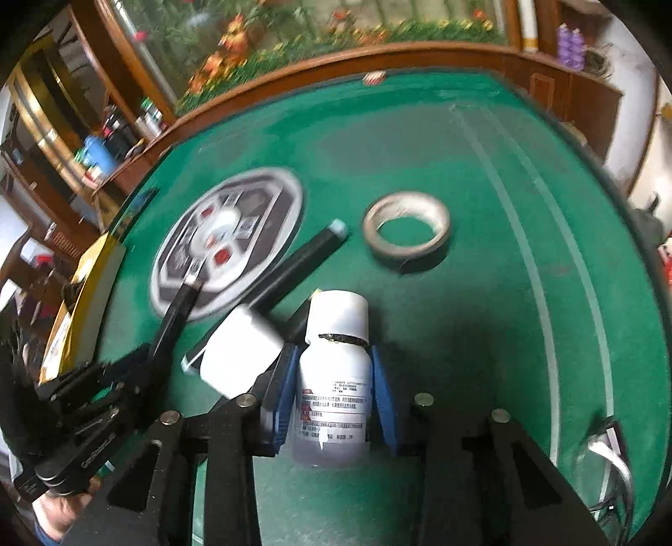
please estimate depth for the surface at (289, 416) It's about 86 mm away.
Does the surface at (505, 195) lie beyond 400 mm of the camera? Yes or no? no
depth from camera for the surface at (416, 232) The camera is 163 mm from the surface at (416, 232).
